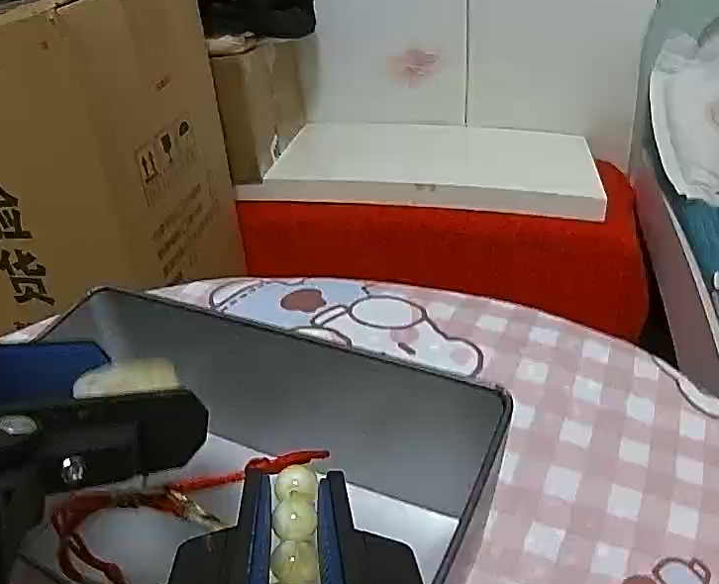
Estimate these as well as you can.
Need the closer of the spot at (604,319) and the spot at (391,80) to the camera.
The closer one is the spot at (604,319).
Is the spot at (662,27) in excess of 0.59 metres from the lens?
yes
Give the depth of the spot at (157,29) relative to the camera.
The depth is 0.757 metres.
Does the spot at (460,55) fall at a range of less than 1.6 metres from the camera?
yes
From the camera, how far is the spot at (378,308)?
Roughly 0.279 metres.
